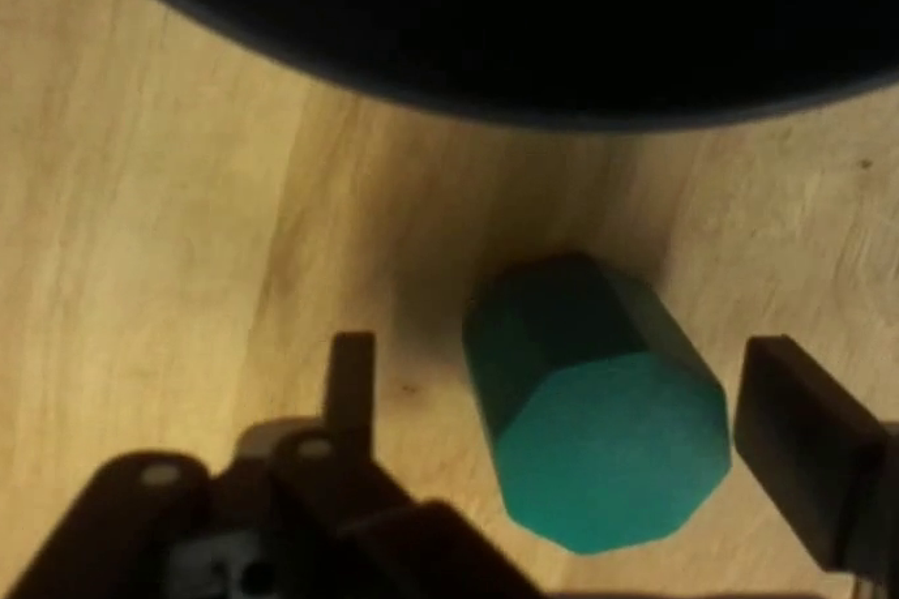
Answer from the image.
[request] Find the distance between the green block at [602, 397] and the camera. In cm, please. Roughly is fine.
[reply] 15
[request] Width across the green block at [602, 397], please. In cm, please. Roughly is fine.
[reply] 4
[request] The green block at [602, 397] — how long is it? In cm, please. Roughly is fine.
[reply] 5
